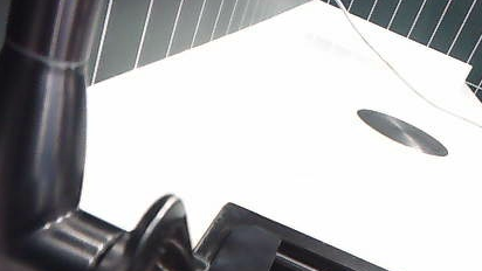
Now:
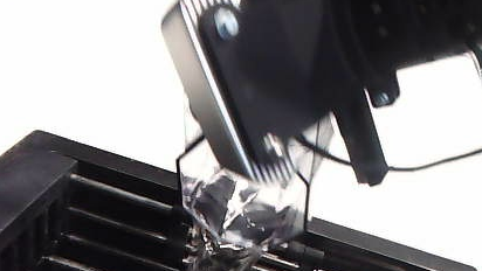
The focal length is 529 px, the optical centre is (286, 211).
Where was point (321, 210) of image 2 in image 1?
out of view
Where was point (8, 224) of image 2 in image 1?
out of view
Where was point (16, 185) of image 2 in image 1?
[242, 260]
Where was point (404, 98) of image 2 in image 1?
out of view
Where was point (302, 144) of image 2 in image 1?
out of view
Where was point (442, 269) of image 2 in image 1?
out of view
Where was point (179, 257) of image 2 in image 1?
out of view
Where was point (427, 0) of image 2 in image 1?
out of view
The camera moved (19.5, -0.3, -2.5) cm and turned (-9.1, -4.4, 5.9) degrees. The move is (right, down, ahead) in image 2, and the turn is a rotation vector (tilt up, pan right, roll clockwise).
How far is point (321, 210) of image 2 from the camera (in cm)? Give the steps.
In image 1: out of view, so can't triangulate
Depth ≈ 47.8 cm
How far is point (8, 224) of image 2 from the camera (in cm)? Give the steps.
In image 1: out of view, so can't triangulate
Depth ≈ 35.7 cm
